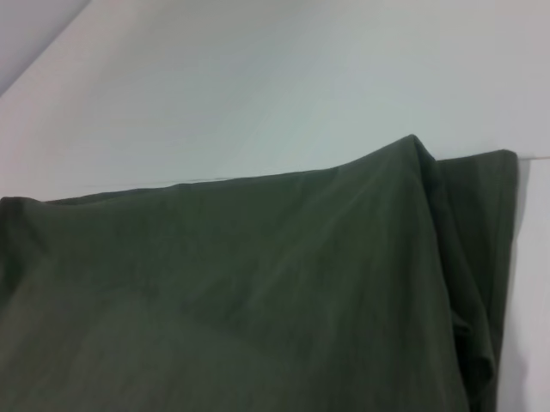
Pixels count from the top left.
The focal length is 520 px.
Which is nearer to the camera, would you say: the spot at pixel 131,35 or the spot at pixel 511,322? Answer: the spot at pixel 511,322
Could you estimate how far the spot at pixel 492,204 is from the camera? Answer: 12.3 inches
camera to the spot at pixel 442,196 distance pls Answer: 12.8 inches
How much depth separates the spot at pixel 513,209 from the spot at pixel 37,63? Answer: 25.4 inches
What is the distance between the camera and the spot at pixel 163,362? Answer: 13.5 inches
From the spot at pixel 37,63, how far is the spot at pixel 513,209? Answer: 35.5 inches
